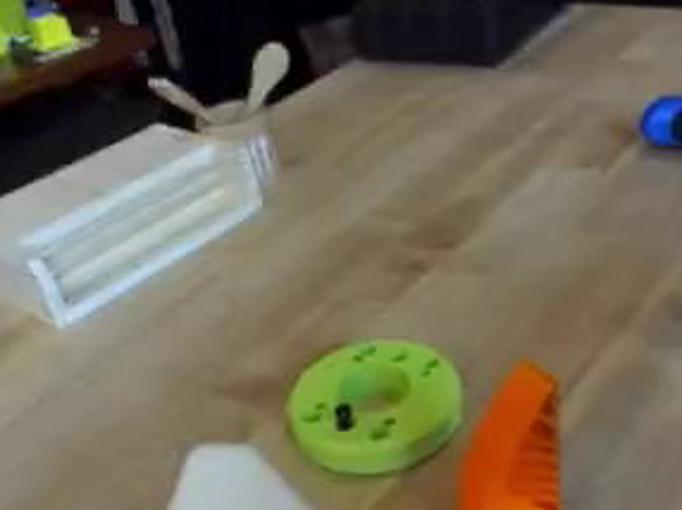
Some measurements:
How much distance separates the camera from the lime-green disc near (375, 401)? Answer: 0.47 metres, roughly.
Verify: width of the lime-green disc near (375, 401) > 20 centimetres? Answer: No.
